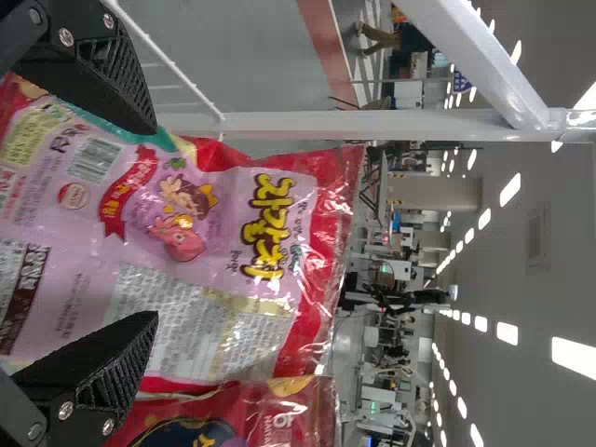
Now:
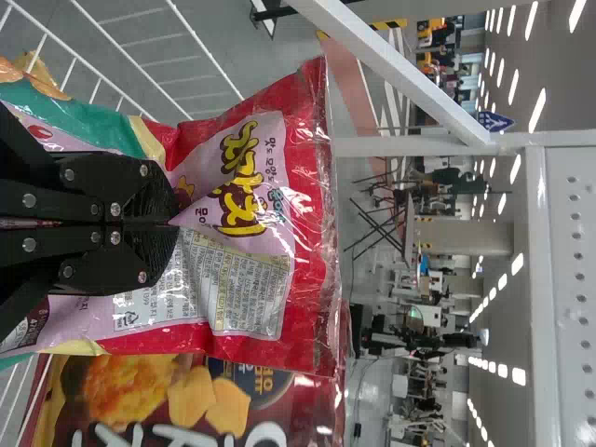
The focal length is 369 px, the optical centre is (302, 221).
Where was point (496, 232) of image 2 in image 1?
[465, 188]
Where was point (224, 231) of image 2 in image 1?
moved
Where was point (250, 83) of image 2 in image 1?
[211, 28]
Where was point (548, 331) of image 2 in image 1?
out of view
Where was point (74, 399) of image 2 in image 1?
out of view
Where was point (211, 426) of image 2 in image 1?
out of view
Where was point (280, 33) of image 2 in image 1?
out of view
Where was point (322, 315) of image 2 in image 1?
moved
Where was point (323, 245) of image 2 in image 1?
moved
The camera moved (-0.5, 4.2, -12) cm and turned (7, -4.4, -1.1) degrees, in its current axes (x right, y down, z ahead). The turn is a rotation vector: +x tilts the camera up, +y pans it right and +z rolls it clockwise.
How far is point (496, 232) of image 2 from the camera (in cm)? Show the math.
Match in image 1: (465, 188)
Lens distortion: small
With the camera's turn undone = (465, 188) rotated by (-7, 4.4, 1.1) degrees = (500, 236)
Shift in x = 500 - 496 = 4 px, too small to triangulate
Depth by eye ~ 567.3 cm
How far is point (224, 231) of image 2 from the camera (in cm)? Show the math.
Match in image 1: it moved, so can't triangulate
Depth by eye ~ 17.0 cm
